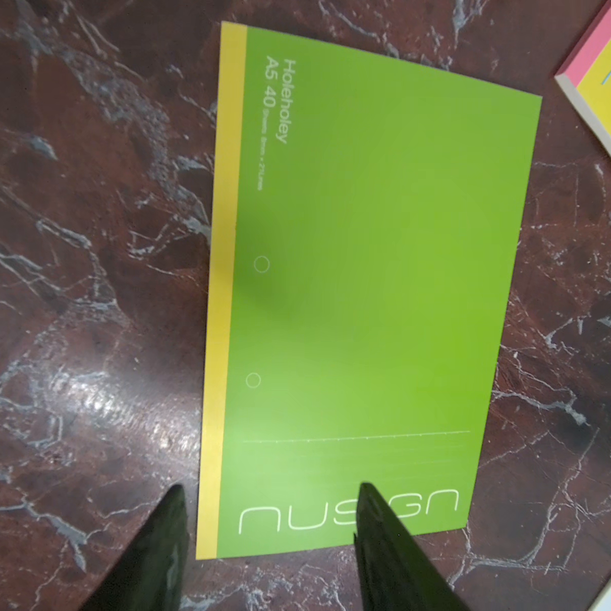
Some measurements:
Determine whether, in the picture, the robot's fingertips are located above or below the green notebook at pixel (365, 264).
Below.
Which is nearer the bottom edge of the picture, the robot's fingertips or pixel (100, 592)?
Pixel (100, 592).
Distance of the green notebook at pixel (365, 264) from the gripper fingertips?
Roughly 10.2 cm.
